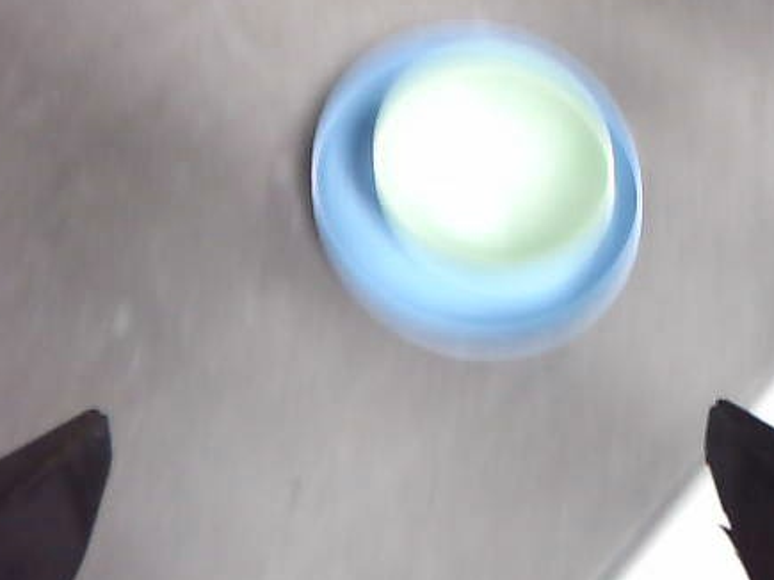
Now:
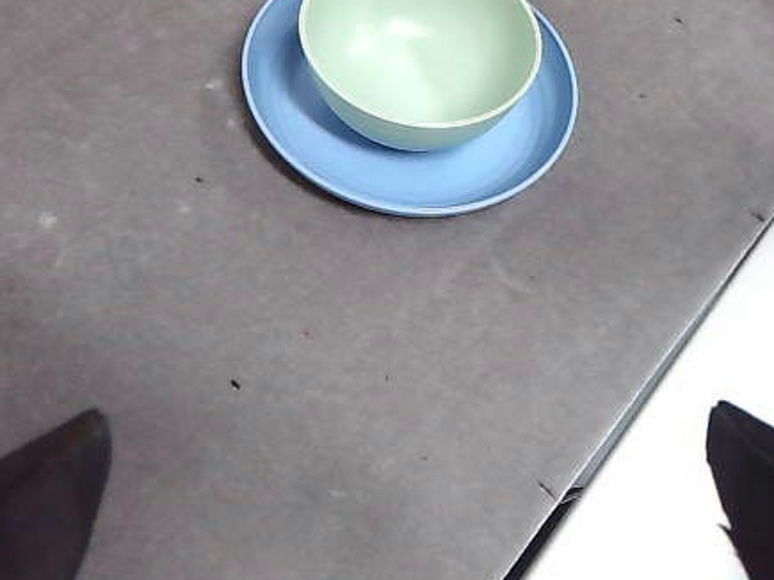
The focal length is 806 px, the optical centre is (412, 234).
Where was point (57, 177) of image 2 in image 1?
[131, 280]
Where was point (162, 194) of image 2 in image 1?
[230, 303]
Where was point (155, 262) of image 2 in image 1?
[224, 377]
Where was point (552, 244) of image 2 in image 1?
[597, 368]
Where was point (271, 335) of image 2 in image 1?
[329, 458]
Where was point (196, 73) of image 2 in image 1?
[263, 161]
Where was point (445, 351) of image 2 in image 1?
[487, 479]
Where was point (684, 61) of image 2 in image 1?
[754, 158]
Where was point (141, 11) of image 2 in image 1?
[208, 83]
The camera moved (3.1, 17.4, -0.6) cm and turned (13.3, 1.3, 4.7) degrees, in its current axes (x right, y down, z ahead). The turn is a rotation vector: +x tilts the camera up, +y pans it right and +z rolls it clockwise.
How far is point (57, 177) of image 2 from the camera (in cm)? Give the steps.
Match in image 1: (131, 280)
Lens distortion: small
Corrected for the turn = (131, 280) rotated by (-13.3, -1.3, -4.7) degrees = (110, 500)
Disparity in y = 500 - 177 = 323 px
Pixels from centre = 500 - 234 = 266 px
Depth = (focal length * move down - pixels from centre * move ahead) / disparity = (806 * 17.4 - 266 * (-0.6)) / 323 = (14024.4 - (-159.6)) / 323 = 14184 / 323 = 43.9 cm
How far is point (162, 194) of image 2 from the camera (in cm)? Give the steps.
Match in image 1: (230, 303)
Lens distortion: small
Corrected for the turn = (230, 303) rotated by (-13.3, -1.3, -4.7) degrees = (215, 516)
Disparity in y = 516 - 194 = 322 px
Pixels from centre = 516 - 234 = 282 px
Depth = (focal length * move down - pixels from centre * move ahead) / disparity = (806 * 17.4 - 282 * (-0.6)) / 322 = (14024.4 - (-169.2)) / 322 = 14193.6 / 322 = 44.1 cm
